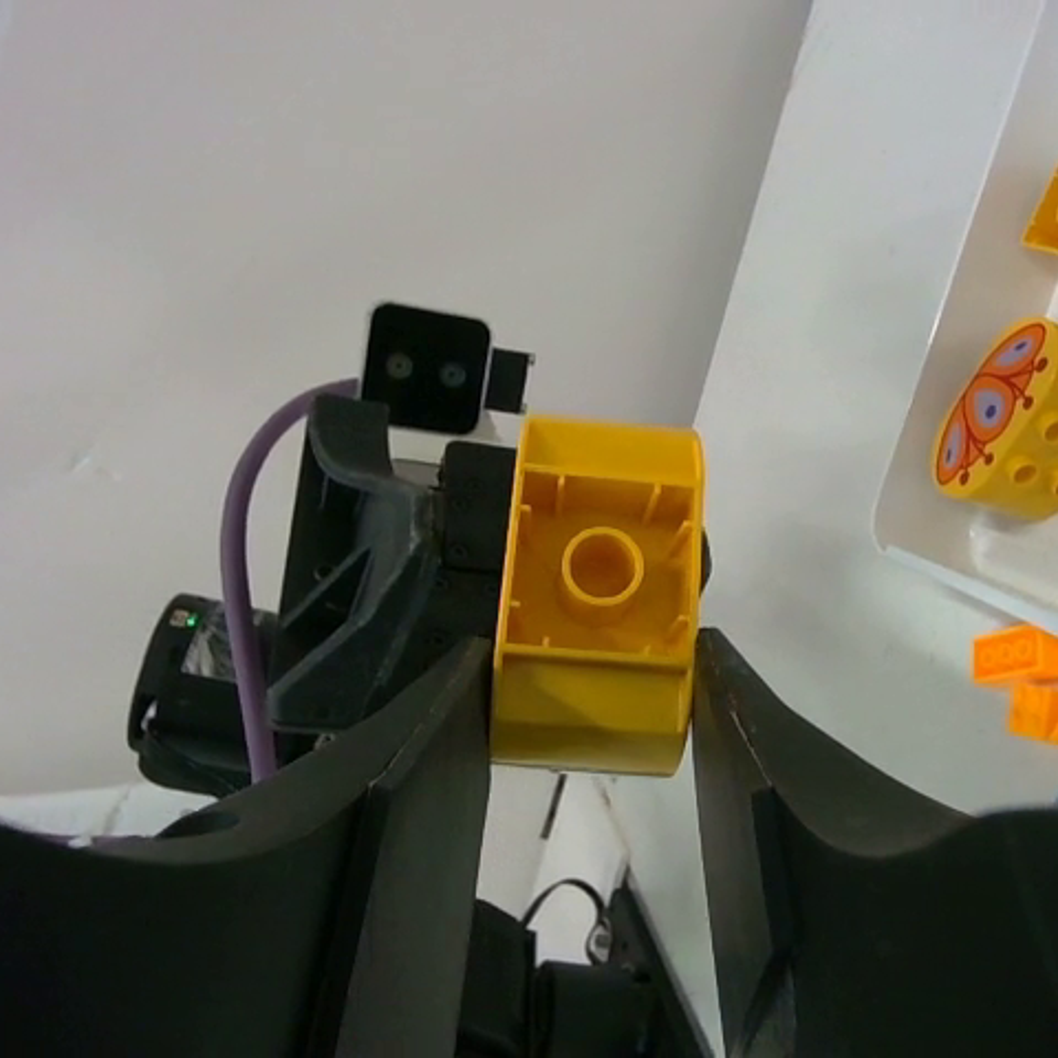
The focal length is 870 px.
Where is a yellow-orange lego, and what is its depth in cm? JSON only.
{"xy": [600, 600], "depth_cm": 14.0}
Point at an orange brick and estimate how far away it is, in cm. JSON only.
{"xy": [1021, 651], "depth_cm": 27.1}
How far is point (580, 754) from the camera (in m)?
0.141
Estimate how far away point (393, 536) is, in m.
0.177
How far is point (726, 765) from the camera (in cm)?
9.3
